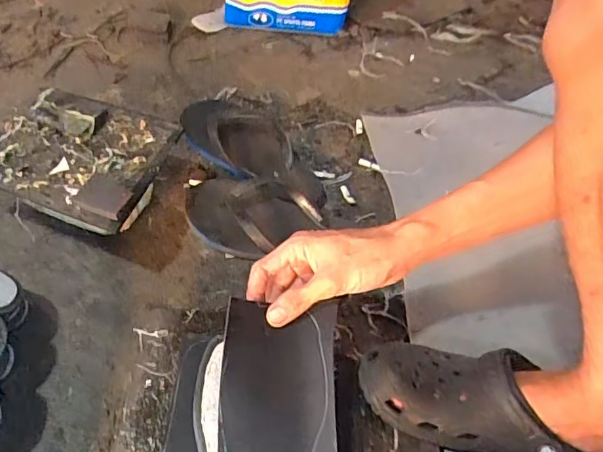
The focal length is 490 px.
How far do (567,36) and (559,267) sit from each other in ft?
1.568

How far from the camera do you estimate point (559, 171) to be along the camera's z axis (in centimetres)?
35.5

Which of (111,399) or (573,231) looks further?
(111,399)

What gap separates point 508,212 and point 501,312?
206 mm

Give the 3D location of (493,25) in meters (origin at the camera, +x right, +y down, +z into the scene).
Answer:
(0.350, -0.384, 1.100)

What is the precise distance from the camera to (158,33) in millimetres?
890

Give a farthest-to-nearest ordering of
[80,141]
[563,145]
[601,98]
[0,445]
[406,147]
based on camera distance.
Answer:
[406,147], [80,141], [0,445], [563,145], [601,98]

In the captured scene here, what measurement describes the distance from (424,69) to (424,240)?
23.43 inches

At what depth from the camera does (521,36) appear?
1.073 meters

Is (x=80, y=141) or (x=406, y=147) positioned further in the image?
(x=406, y=147)

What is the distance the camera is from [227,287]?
60.2 centimetres

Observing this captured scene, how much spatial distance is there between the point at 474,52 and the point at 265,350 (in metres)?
0.806

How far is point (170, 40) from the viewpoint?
905 millimetres

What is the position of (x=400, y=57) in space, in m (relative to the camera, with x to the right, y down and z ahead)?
(0.162, -0.304, 0.989)

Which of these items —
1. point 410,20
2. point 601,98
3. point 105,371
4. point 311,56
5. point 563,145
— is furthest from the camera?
point 410,20

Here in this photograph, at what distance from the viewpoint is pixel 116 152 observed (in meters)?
0.573

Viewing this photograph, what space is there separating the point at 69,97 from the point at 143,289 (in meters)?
0.271

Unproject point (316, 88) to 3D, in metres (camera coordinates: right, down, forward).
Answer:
(0.012, -0.227, 0.868)

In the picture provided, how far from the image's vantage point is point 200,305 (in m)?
0.583

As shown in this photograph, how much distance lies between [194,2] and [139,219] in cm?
60.4

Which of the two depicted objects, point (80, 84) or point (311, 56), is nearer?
point (80, 84)

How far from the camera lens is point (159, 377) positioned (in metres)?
0.467

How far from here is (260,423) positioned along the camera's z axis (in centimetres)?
41.2
